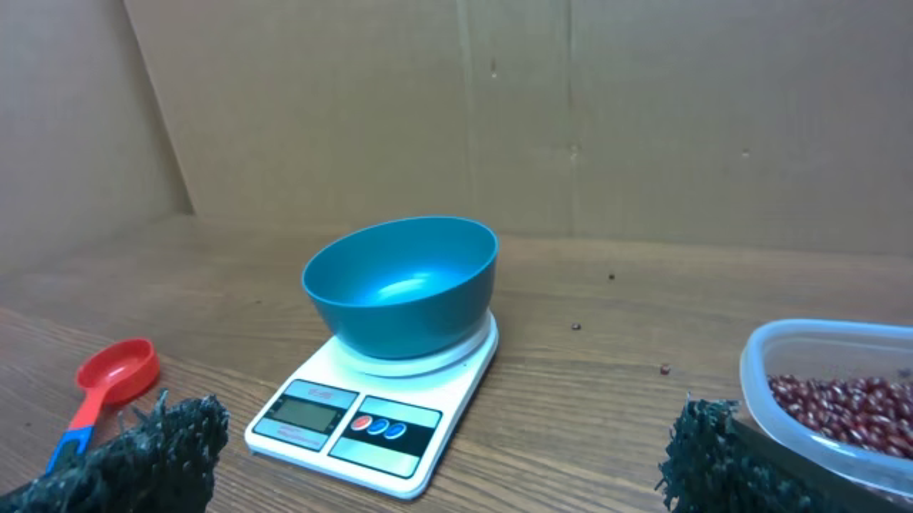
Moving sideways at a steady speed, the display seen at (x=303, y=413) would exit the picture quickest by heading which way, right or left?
Left

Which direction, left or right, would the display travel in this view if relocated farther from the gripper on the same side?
Left

